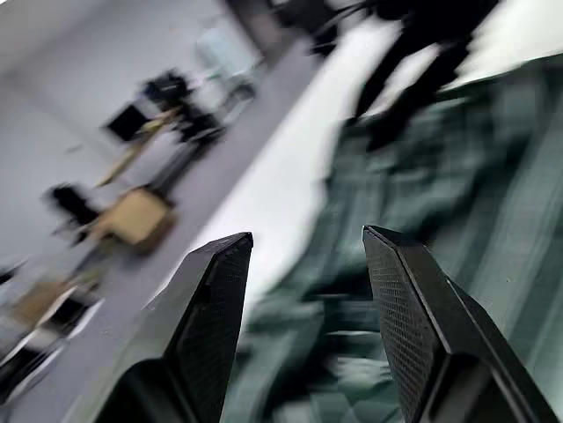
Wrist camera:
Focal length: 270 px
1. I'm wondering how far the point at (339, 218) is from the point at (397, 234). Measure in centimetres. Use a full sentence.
Measured point to point, the point at (397, 234) and the point at (339, 218) are 20.9cm apart.
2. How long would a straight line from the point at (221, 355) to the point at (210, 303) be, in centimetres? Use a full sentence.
The distance from the point at (221, 355) to the point at (210, 303) is 1.7cm.
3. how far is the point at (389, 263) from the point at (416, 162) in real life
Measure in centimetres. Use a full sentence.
The direct distance between the point at (416, 162) and the point at (389, 263) works out to 23.3cm.
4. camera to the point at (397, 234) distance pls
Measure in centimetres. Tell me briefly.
The depth of the point at (397, 234) is 8.3cm.
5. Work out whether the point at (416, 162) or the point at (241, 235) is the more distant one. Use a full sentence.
Between the point at (416, 162) and the point at (241, 235), the one lying at greater depth is the point at (416, 162).
